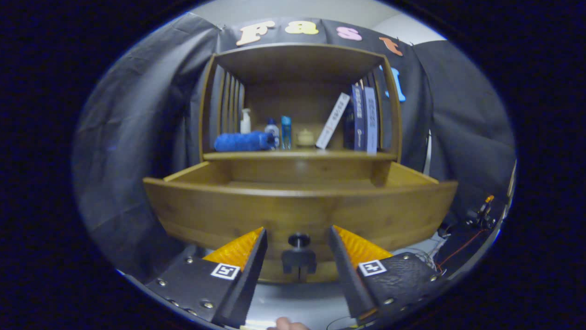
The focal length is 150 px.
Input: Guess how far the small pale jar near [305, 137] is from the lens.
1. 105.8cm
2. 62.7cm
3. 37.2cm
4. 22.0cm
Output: 2
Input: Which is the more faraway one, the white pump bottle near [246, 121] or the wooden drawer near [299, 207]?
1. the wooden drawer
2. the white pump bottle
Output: 2
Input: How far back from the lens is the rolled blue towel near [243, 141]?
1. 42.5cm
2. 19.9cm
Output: 1
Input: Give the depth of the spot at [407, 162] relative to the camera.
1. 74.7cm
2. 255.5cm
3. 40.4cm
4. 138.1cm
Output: 1
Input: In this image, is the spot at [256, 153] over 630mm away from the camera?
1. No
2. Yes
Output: 1
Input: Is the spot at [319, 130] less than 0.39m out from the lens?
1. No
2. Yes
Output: 1
